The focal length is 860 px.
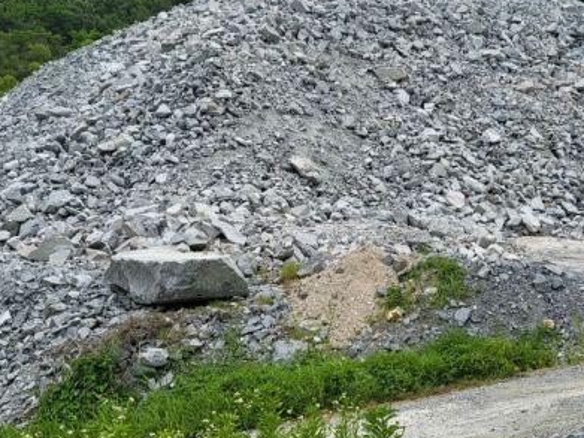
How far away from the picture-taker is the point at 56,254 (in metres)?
12.0

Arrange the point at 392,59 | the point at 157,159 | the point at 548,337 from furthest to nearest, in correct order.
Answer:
the point at 392,59 → the point at 157,159 → the point at 548,337

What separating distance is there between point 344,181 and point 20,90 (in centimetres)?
1038

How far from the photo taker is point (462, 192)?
588 inches

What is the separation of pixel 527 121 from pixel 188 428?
12.0m

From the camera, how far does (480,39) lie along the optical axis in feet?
67.1

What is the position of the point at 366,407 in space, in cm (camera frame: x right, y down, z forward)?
(74, 186, 853)

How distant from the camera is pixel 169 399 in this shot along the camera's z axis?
864cm

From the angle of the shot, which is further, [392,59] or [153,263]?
[392,59]

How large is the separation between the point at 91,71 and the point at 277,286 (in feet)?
34.6

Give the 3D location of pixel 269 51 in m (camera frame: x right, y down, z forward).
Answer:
(-0.46, -3.45, 17.67)

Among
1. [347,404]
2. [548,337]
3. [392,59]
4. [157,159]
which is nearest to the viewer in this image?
[347,404]

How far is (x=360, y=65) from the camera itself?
725 inches

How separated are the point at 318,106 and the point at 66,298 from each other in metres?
7.37

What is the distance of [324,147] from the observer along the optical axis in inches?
600

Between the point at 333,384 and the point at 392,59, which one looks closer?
the point at 333,384

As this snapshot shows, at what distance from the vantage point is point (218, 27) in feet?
60.6

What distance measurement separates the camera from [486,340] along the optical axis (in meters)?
9.47

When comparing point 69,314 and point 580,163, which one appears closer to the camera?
point 69,314

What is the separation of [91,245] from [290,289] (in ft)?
10.7

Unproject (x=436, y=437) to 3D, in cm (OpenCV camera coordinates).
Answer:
(122, 184, 725)

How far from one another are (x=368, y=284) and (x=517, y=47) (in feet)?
39.9

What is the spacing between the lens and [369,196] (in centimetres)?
1415
